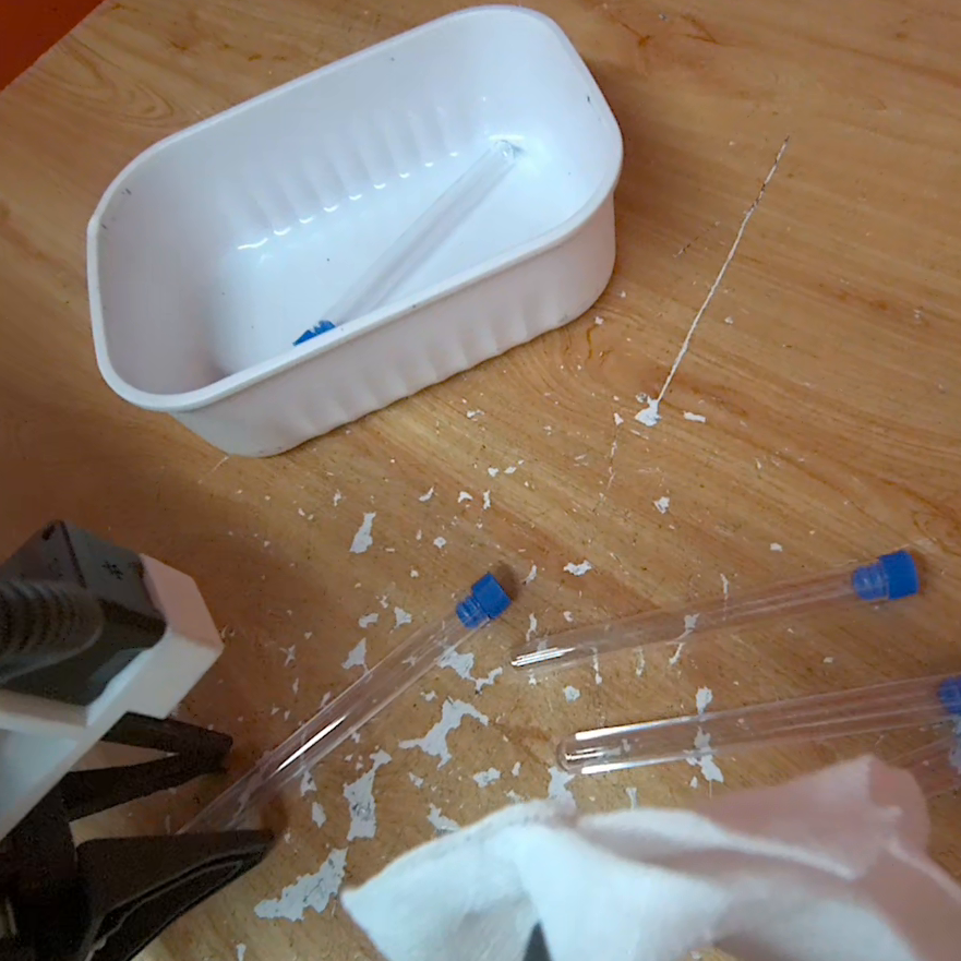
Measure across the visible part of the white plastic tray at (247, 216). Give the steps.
Real size: about 17.1 cm
Edge pixels: (285, 85), (422, 387)
Size in pixels = sqrt((422 - 285)^2 + (387 - 85)^2) = 332 px
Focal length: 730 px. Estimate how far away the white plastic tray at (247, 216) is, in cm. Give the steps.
Distance from the camera = focal length * real size / size in pixels = 730 * 17.1 / 332 = 37.6 cm
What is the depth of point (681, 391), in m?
0.341
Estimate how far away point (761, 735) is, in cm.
27.3
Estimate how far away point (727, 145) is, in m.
0.399
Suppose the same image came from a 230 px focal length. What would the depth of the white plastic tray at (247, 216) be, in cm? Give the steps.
Distance from the camera = focal length * real size / size in pixels = 230 * 17.1 / 332 = 11.8 cm
